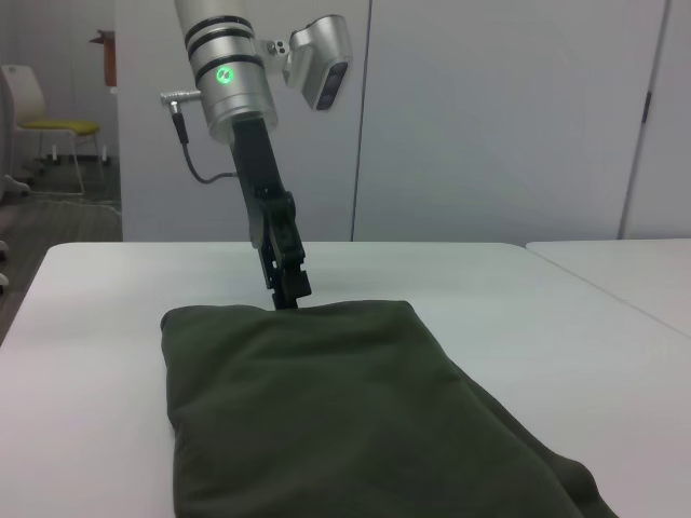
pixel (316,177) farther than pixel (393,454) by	67.3 cm
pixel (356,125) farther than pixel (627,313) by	31.1 cm
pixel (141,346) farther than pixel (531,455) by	15.8 cm
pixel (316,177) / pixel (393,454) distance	71.5 cm
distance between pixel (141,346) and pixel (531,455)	30.2 cm
